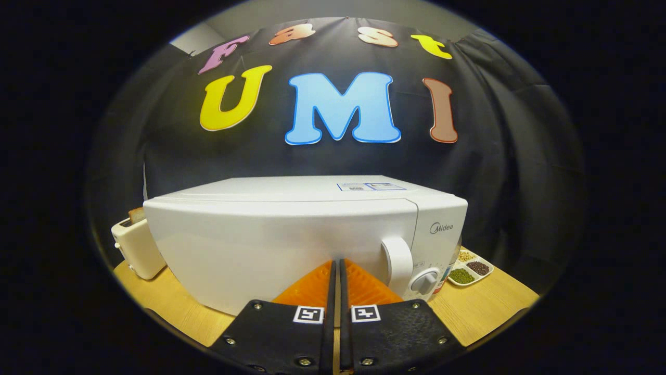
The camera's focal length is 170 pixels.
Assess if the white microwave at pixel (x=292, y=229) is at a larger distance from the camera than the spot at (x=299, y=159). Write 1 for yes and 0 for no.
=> 0
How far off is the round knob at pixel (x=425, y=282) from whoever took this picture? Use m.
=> about 0.157 metres
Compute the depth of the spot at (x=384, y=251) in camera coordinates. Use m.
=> about 0.140 metres
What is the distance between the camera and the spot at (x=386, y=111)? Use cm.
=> about 45.2 centimetres
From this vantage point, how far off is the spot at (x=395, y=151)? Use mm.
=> about 486 millimetres
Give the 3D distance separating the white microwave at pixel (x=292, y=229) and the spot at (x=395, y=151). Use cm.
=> about 45.1 centimetres
